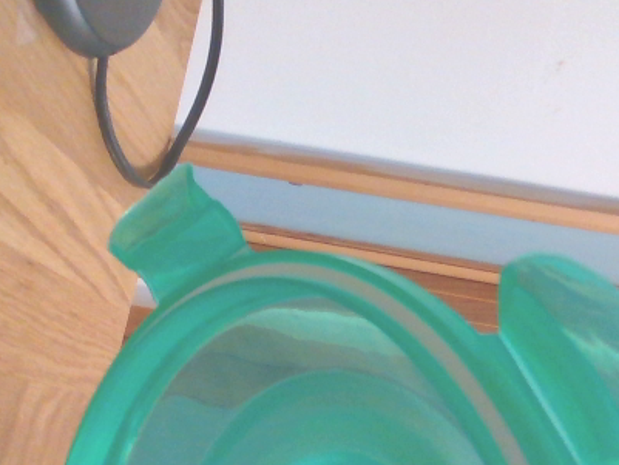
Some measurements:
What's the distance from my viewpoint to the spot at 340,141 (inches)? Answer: 36.2 in
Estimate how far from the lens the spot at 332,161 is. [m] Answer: 0.960 m
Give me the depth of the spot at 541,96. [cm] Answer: 77.7 cm
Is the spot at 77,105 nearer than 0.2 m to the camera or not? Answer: no
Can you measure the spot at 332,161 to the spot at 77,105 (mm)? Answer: 509 mm
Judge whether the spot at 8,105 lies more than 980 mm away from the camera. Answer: no
